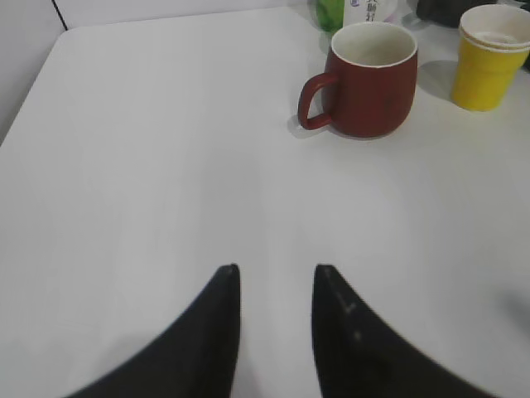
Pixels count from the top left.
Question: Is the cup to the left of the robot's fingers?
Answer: no

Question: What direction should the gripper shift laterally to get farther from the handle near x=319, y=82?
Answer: left

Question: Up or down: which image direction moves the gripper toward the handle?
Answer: up

